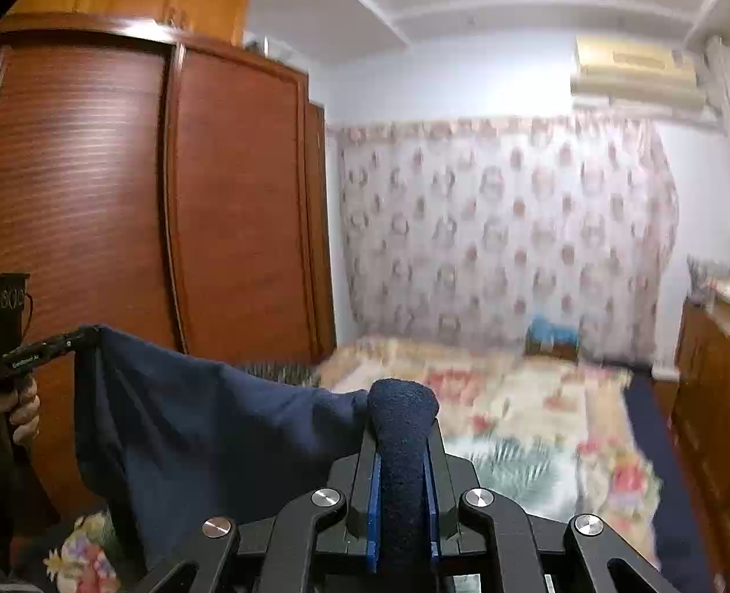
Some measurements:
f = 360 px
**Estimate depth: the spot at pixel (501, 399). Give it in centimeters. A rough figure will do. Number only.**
124

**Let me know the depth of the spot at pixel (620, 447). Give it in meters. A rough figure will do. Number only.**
0.83

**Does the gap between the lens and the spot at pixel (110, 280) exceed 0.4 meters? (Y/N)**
Y

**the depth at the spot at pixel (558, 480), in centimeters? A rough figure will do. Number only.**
72

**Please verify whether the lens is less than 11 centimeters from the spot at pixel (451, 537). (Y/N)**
Y

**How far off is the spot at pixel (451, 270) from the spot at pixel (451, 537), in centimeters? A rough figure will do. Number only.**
239

